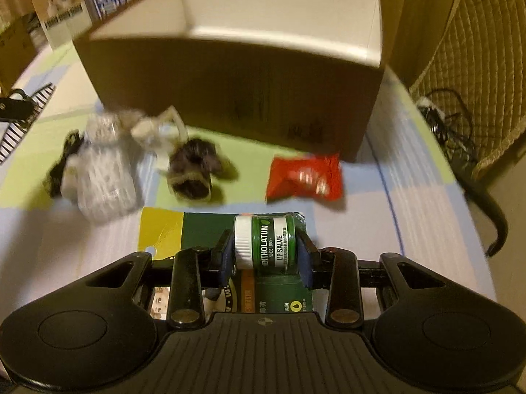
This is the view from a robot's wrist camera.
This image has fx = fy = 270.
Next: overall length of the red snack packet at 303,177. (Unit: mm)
65 mm
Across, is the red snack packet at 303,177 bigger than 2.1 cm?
yes
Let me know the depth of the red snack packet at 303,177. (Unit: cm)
22.6 cm
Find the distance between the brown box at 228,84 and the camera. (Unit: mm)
232 mm
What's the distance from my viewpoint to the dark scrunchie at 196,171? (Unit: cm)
22.0 cm
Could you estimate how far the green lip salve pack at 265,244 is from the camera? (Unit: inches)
5.2 in
